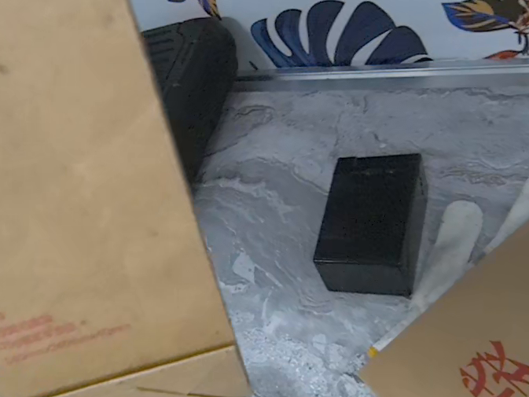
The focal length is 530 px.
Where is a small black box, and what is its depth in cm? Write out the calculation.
Position in the image: (376, 202)
Edge pixels: (362, 291), (379, 156)
Span in the image = √((379 − 362)² + (291 − 156)²) = 136 px
Actual span ≈ 10.7 cm
Depth = focal length × actual span ÷ span in the image = 530 × 10.7 ÷ 136 = 41.7 cm
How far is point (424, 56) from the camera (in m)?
0.561
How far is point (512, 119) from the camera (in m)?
0.463
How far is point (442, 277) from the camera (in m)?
0.409
